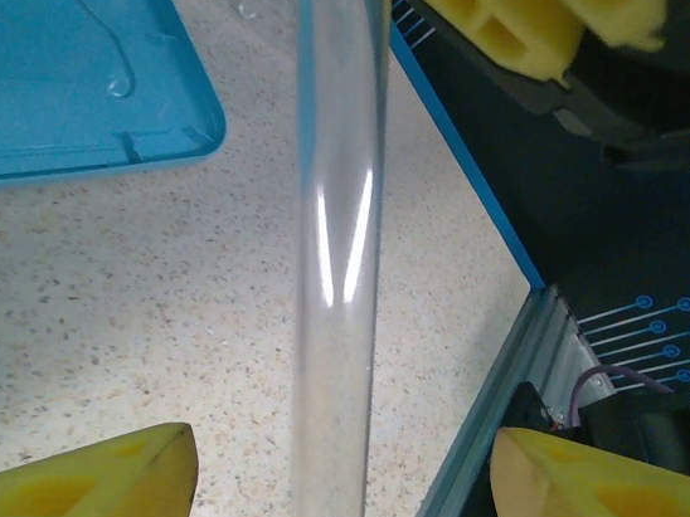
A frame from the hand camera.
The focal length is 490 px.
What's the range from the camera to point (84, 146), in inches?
9.7 in.

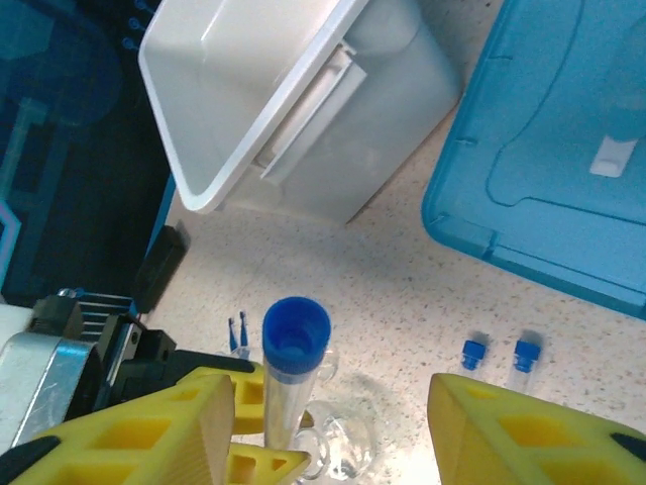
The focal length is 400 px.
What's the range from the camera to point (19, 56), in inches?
23.0 in.

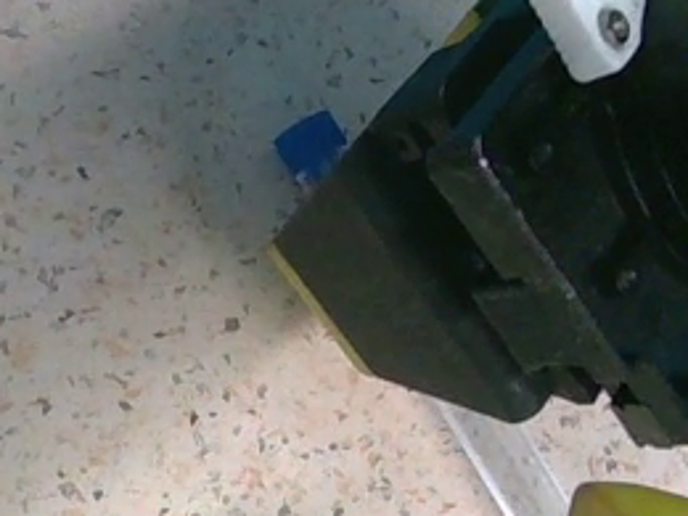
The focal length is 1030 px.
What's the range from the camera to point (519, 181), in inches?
5.7 in.

